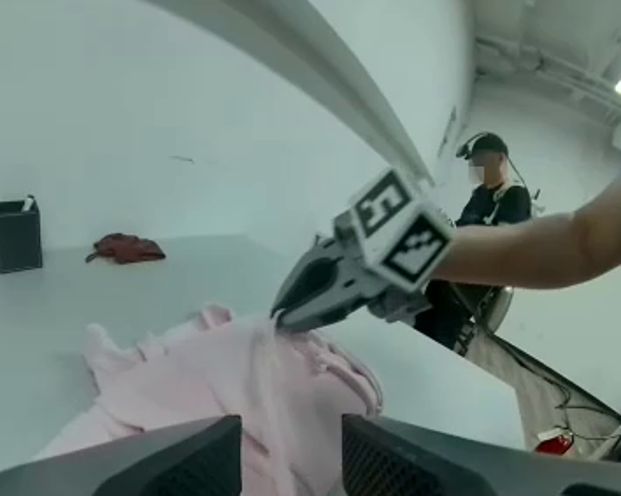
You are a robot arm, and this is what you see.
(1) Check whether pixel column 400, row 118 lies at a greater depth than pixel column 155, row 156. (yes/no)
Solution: yes
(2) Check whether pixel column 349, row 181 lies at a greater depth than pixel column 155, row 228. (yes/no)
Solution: yes
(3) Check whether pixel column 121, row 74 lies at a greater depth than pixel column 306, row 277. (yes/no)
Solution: yes
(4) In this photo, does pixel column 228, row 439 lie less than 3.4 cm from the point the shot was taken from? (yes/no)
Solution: no
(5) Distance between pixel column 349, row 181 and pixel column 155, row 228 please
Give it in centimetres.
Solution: 113.5 cm
